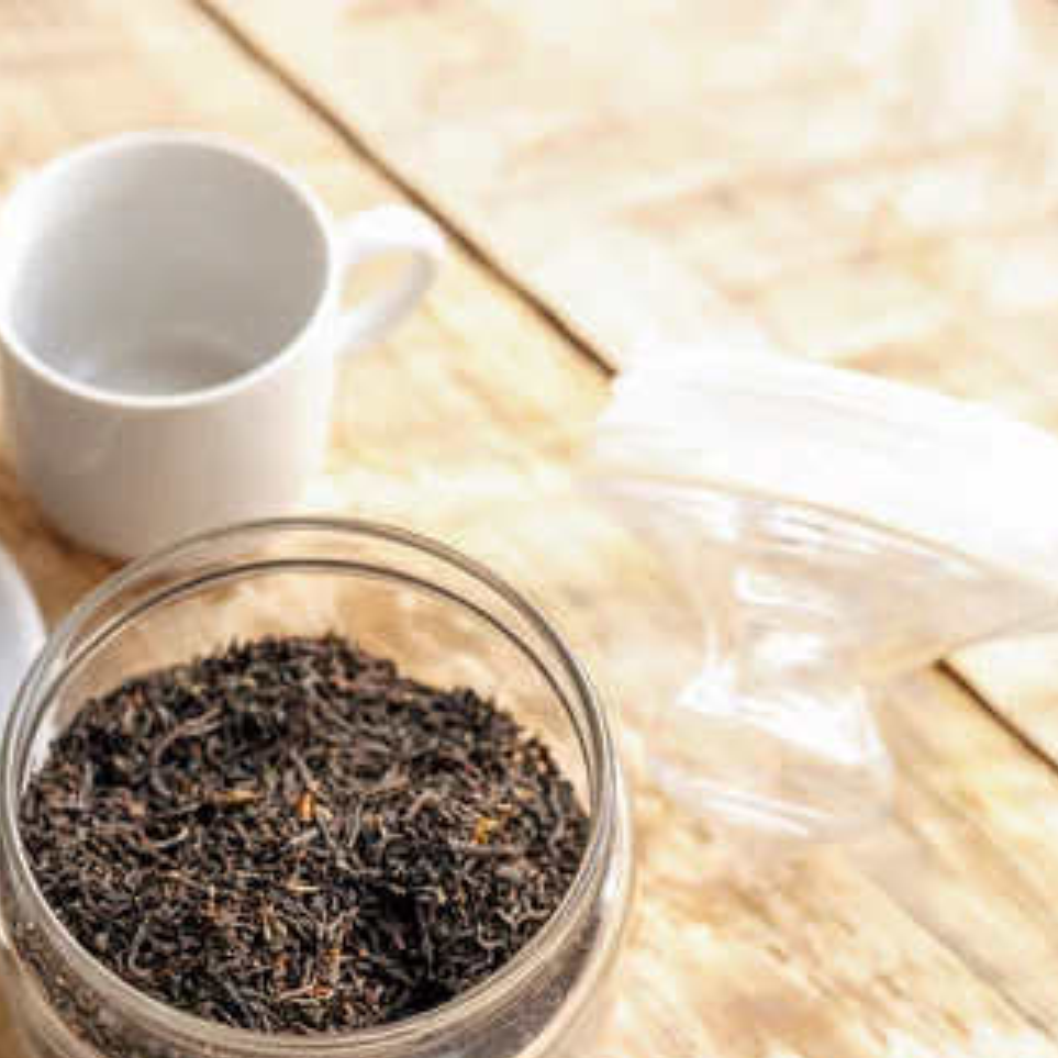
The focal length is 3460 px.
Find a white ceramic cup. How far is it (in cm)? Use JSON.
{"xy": [179, 331], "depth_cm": 67.4}
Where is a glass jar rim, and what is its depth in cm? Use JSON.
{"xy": [341, 1039], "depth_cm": 52.2}
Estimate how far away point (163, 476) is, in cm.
62.7
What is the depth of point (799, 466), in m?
0.572
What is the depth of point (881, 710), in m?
0.633
